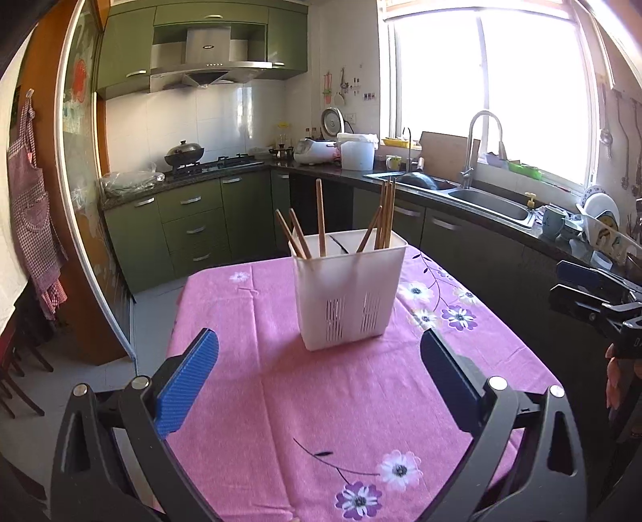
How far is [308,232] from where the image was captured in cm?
162.3

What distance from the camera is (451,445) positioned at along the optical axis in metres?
0.200

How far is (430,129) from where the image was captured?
133.6cm

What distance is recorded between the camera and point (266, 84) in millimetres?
1899

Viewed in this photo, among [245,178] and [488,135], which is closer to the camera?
[488,135]

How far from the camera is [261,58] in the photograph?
58.04 inches

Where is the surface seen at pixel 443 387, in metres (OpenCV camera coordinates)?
(0.051, 0.051, 0.082)

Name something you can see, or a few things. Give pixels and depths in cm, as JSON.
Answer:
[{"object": "white slotted utensil holder", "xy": [347, 293], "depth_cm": 30.5}, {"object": "table", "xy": [281, 402], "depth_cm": 27.3}]

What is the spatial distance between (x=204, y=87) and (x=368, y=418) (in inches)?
89.03

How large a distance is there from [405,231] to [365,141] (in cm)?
62.2

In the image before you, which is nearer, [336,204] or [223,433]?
[223,433]

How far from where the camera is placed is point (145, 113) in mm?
1371

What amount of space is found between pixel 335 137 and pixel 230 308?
5.128 ft

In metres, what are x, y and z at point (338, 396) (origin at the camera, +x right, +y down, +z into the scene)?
(0.024, 0.169, 0.280)

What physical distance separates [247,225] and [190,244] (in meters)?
0.468

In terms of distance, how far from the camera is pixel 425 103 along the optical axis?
50.50 inches

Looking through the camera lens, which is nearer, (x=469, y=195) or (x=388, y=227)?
(x=388, y=227)

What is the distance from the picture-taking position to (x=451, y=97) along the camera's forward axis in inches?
43.75
